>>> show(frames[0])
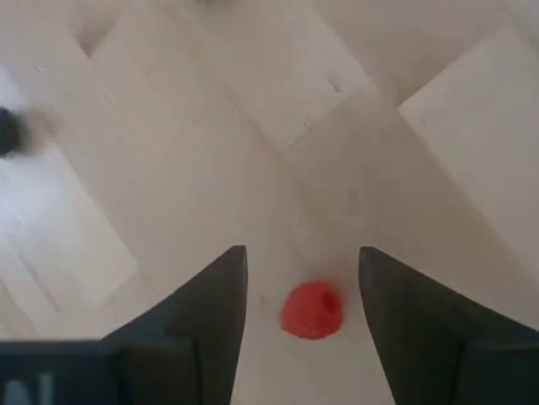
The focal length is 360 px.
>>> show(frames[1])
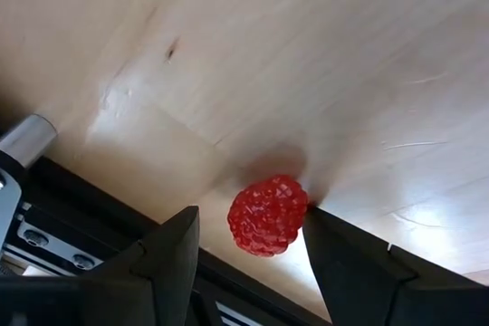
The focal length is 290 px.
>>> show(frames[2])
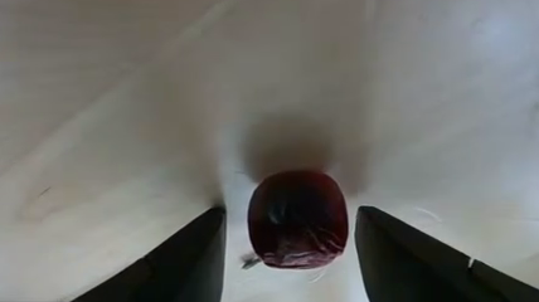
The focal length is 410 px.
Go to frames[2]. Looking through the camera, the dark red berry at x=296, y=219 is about 9 centimetres away.
